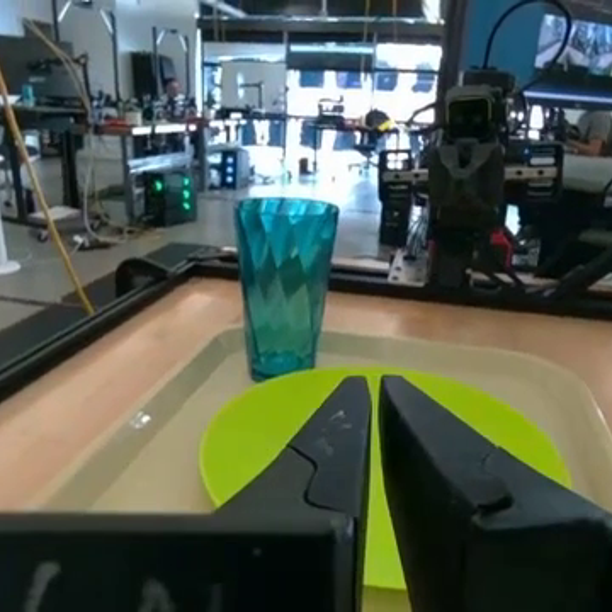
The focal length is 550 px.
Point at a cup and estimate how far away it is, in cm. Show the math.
Pixel: (288, 226)
Edge pixels: (242, 289), (325, 289)
Span in the image = 325 - 242 = 83 px
Physical span: about 7.5 cm
Depth = focal length * physical span / span in the image = 550 * 7.5 / 83 = 49.7 cm
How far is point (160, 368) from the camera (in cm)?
52.7
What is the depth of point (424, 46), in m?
5.005
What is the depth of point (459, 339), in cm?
62.4
